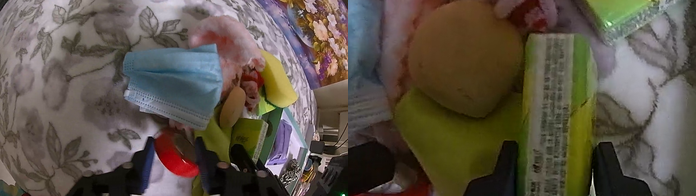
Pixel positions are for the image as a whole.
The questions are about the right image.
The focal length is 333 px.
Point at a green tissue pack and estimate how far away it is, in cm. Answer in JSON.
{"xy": [556, 115], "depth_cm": 10.7}
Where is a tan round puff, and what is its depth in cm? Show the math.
Location: (464, 60)
Edge pixels: (439, 104), (493, 9)
Apparent size = sqrt((493 - 439)^2 + (104 - 9)^2) = 109 px
Real size ≈ 4.8 cm
Depth = focal length * real size / apparent size = 333 * 4.8 / 109 = 14.7 cm
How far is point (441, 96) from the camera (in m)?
0.137
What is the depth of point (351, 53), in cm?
13.0
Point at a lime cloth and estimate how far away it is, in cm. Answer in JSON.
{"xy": [451, 142], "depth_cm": 13.4}
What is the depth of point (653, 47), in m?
0.155
